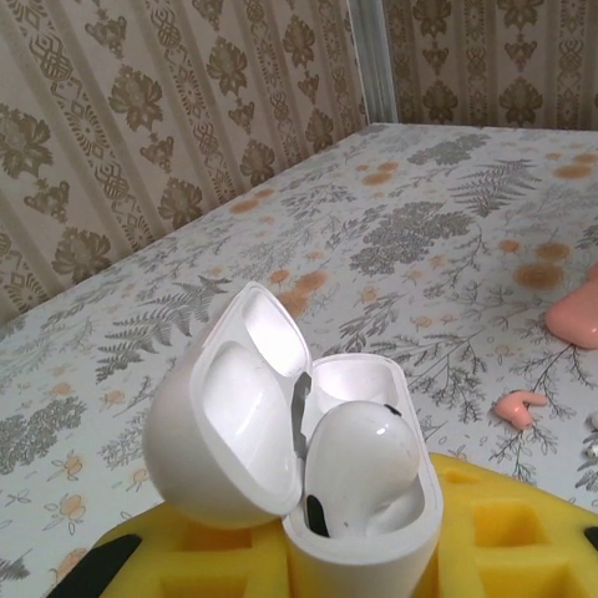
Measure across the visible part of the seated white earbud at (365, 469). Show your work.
Actual span ≈ 1.5 cm
Opposite edges: (304, 469), (417, 469)
Span in pixels = 417 − 304 = 113 px
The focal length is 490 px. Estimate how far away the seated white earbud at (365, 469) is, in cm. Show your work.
Depth = focal length × actual span ÷ span in pixels = 490 × 1.5 ÷ 113 = 6.5 cm
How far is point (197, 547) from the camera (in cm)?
6.5
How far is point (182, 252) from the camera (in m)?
0.571
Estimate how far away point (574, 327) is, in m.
0.321
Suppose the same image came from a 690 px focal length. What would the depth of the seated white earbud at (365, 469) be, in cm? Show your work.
Depth = focal length × actual span ÷ span in pixels = 690 × 1.5 ÷ 113 = 9.2 cm
